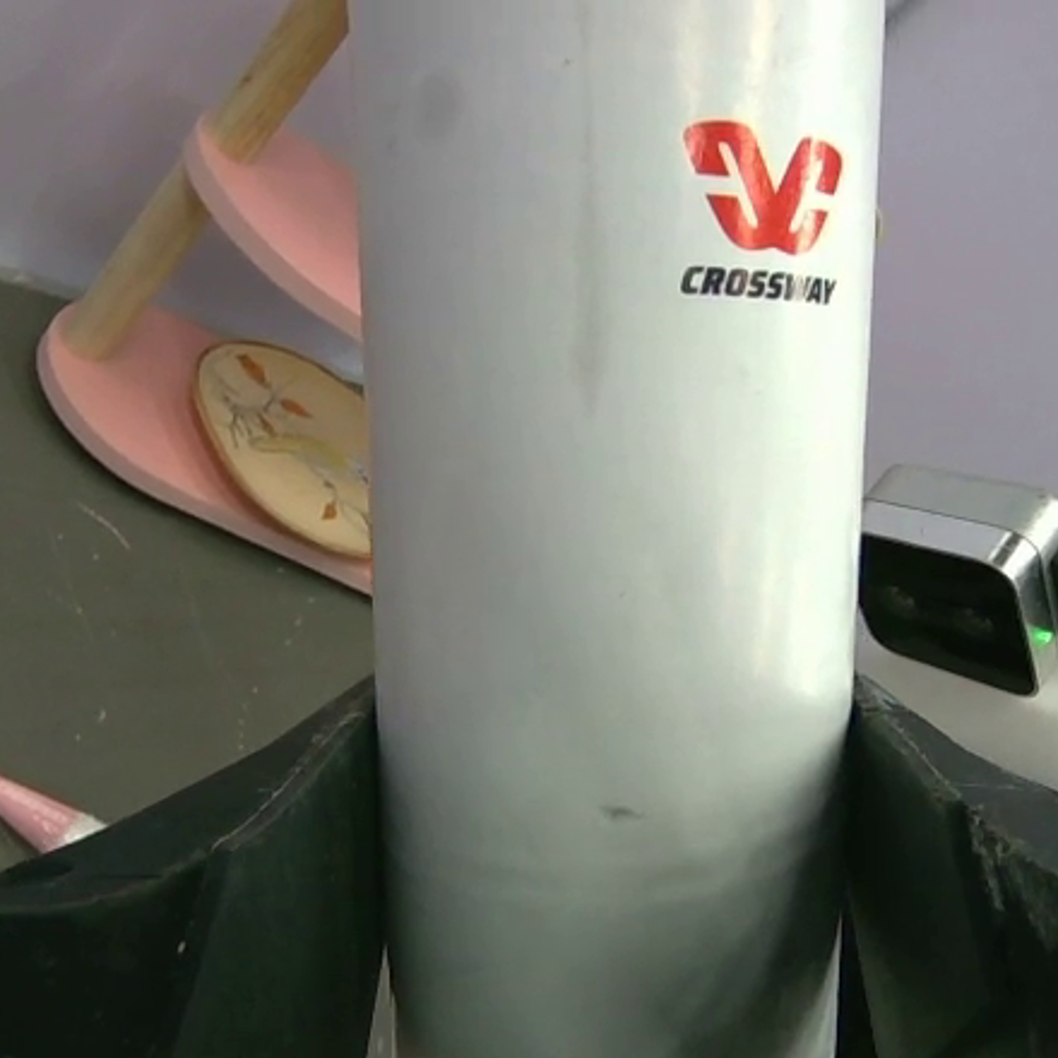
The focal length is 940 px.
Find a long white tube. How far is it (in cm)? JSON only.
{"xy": [616, 191], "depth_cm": 9.3}
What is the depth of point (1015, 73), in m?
0.73
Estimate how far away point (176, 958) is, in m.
0.07
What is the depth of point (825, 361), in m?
0.10
